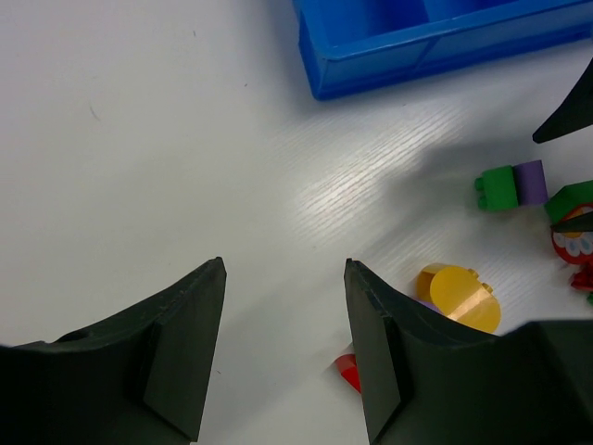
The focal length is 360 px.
**In the frame, are the gripper jaws left or right of the blue bin at (361, 45)?
A) right
B) left**
B)

**To bring the blue bin at (361, 45) to the purple brick at (530, 180), is the motion to the right or to the left in the image?
A) left
B) right**
B)

